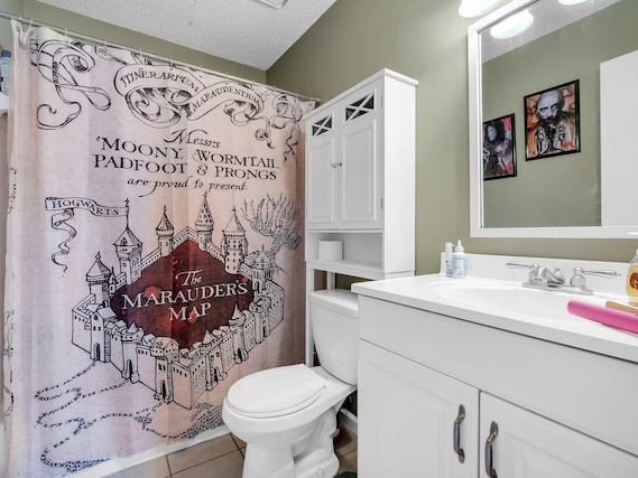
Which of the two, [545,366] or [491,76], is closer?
[545,366]

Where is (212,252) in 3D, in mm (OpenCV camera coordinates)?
(-573, 72, 1639)

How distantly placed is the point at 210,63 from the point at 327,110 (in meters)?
1.37

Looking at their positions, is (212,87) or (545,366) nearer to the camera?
(545,366)

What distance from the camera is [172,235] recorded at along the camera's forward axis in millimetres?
1545

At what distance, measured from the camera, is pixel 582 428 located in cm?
53

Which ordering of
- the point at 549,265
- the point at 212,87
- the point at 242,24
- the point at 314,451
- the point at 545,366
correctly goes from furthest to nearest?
the point at 242,24
the point at 212,87
the point at 314,451
the point at 549,265
the point at 545,366

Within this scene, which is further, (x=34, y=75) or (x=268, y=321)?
(x=268, y=321)

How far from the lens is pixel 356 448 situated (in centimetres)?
158

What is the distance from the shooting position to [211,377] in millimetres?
1635

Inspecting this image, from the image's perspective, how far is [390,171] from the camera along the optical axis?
1280 millimetres

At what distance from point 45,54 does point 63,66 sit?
0.07 metres

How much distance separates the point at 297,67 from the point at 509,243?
1887mm

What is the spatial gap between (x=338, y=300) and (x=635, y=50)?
50.4 inches

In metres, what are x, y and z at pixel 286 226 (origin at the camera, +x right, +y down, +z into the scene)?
(-0.20, -0.08, 1.88)

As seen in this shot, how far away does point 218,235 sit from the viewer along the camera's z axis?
165 cm

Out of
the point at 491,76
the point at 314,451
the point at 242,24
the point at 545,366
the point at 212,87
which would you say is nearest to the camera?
the point at 545,366

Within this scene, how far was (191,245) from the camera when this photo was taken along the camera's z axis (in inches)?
62.5

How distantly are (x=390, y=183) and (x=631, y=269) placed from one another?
2.56ft

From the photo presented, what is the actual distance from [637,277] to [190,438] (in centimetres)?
192

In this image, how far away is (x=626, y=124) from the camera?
85 cm

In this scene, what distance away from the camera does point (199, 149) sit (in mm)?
1601

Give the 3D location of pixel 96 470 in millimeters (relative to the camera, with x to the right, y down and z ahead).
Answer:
(-1023, 1070, 1409)
